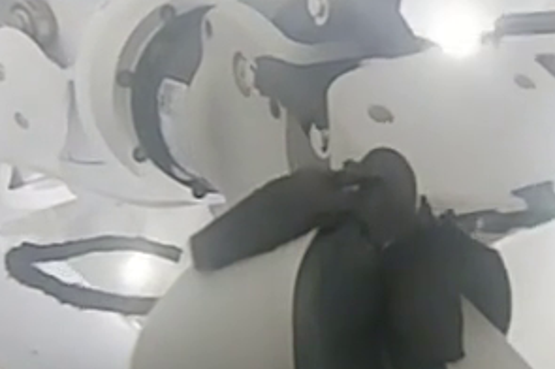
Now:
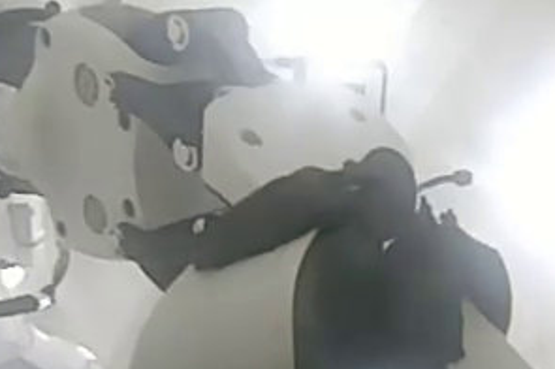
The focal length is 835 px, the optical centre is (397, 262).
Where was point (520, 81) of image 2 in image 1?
out of view
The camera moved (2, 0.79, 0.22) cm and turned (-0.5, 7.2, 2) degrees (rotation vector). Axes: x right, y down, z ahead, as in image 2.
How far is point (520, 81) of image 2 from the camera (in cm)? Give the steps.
Match in image 1: out of view, so can't triangulate
Depth by eye ≈ 347.1 cm
